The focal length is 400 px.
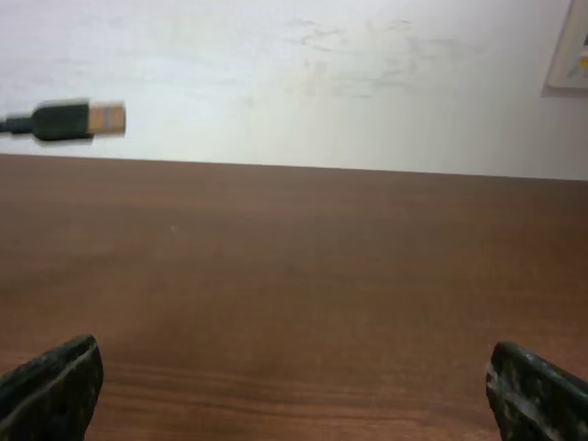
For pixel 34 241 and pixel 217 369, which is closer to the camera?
pixel 217 369

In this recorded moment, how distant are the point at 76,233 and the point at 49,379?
423mm

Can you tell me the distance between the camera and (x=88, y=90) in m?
0.583

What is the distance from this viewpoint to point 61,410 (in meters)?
0.080

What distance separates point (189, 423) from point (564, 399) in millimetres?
244

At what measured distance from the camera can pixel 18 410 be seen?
0.220 ft

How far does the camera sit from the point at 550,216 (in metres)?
0.514

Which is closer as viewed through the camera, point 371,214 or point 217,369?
point 217,369

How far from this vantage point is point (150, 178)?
0.577 m

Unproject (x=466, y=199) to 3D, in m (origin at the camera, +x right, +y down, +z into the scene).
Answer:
(0.239, -0.030, 0.548)

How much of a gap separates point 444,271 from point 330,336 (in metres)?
0.153

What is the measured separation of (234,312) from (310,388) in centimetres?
9.8

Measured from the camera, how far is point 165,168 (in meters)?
0.609

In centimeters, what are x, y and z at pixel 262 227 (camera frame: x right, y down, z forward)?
(-3.6, 0.8, 46.9)

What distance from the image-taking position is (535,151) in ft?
1.952

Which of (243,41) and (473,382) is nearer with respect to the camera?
(473,382)

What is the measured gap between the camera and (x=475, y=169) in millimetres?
615
